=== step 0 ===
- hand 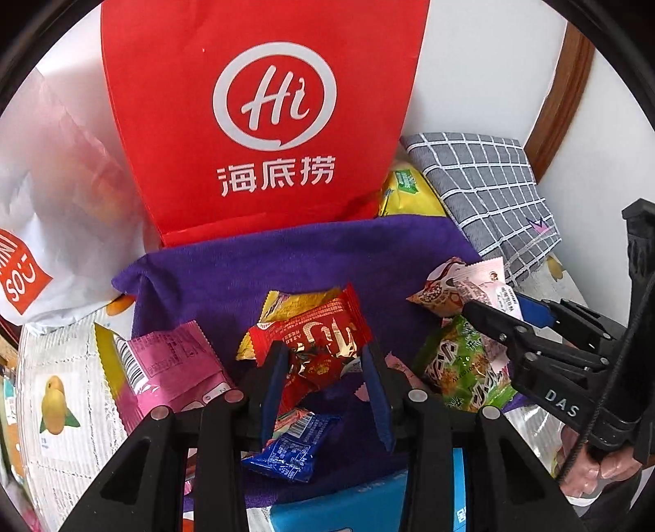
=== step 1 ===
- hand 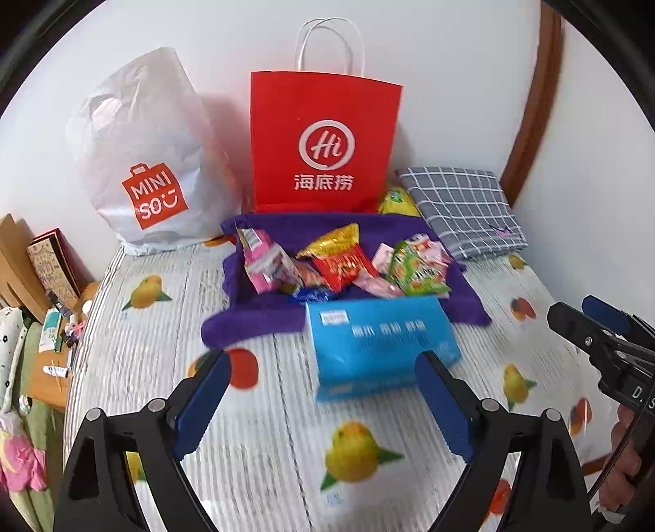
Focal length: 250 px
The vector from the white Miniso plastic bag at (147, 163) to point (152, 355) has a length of 25.1 cm.
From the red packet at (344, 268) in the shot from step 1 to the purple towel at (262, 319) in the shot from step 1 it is 12.5 cm.
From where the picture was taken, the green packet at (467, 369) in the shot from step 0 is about 13.2 cm away.
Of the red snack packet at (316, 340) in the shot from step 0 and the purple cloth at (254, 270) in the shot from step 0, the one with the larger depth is the purple cloth.
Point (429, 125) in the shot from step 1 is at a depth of 43.5 cm.
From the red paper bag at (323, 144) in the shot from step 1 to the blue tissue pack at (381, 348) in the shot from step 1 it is 29.7 cm.
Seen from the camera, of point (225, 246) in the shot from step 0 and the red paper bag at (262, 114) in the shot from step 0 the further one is point (225, 246) in the shot from step 0.
